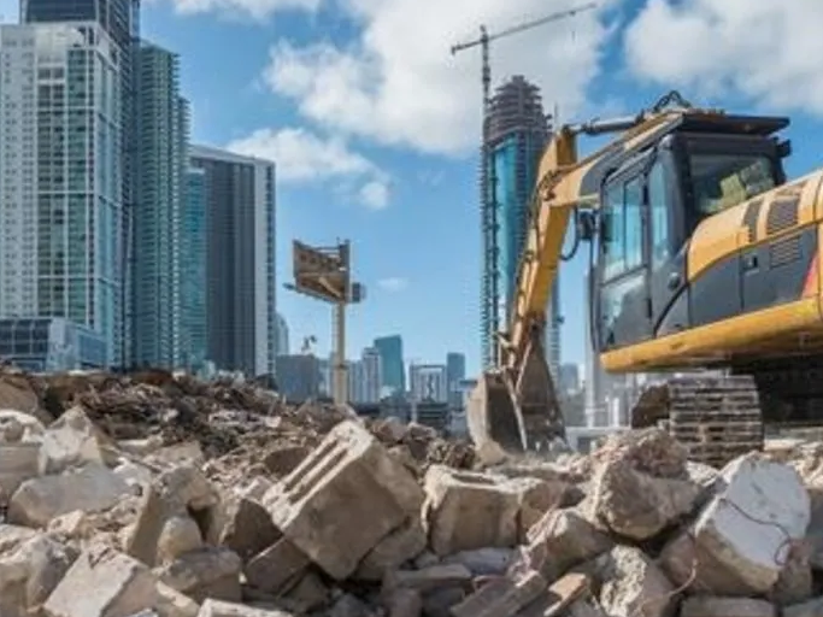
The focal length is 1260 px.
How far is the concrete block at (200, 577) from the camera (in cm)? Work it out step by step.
Edge pixels: (158, 572), (242, 574)
Physical size ≈ 26.1 cm
Apparent size = √((242 - 158)² + (574 - 572)²) = 84 px
Distance from the camera = focal length · physical size / apparent size = 1260 · 26.1 / 84 = 391.5 cm
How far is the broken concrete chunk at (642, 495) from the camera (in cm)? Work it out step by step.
Edge pixels: (583, 500), (697, 500)
Physical size ≈ 36.8 cm
Apparent size = 697 - 583 = 114 px
Distance from the camera = focal length · physical size / apparent size = 1260 · 36.8 / 114 = 406.7 cm
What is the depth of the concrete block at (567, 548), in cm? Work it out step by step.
Edge pixels: (525, 564), (595, 526)
Physical size ≈ 25.7 cm
Apparent size = √((595 - 525)² + (564 - 526)²) = 80 px
Distance from the camera = focal length · physical size / apparent size = 1260 · 25.7 / 80 = 404.8 cm
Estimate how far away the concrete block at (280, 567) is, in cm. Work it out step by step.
Edge pixels: (246, 590), (299, 549)
Physical size ≈ 21.9 cm
Apparent size = √((299 - 246)² + (590 - 549)²) = 67 px
Distance from the camera = focal length · physical size / apparent size = 1260 · 21.9 / 67 = 411.9 cm
